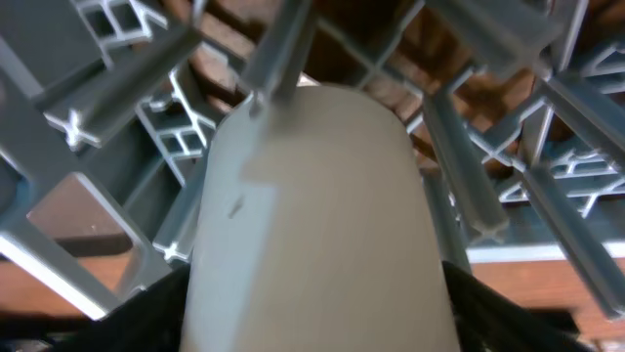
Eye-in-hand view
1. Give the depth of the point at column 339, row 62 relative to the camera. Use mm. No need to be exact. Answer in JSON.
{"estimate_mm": 153}
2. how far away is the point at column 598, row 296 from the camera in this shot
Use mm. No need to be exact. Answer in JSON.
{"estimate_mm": 121}
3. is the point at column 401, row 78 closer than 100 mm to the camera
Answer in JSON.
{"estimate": false}
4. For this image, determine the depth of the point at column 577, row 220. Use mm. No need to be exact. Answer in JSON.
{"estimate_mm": 142}
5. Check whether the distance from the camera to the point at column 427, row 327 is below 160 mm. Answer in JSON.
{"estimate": true}
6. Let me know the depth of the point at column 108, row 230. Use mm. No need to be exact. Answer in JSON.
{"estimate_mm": 269}
